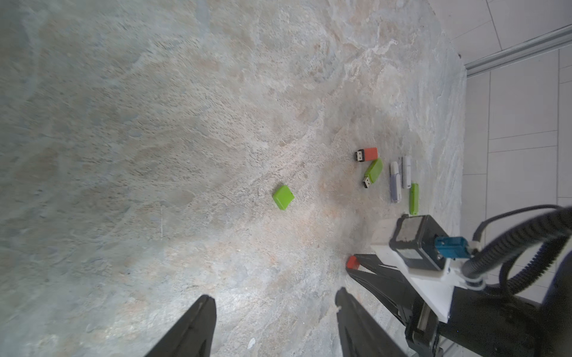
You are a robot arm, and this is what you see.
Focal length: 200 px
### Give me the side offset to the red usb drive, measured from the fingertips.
5.0 inches to the right

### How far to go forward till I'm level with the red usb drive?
about 8.3 inches

